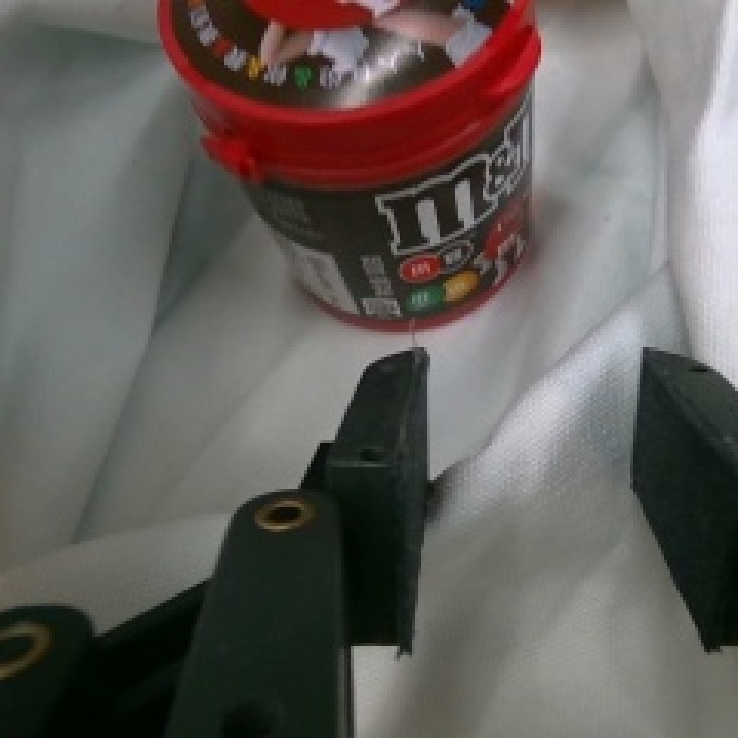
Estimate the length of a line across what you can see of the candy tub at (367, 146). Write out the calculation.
Physical size ≈ 5.8 cm
Edges: (222, 164), (527, 164)
Apparent size = 527 − 222 = 305 px
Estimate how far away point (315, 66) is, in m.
0.102
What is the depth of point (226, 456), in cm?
15.2
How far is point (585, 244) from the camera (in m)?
0.167
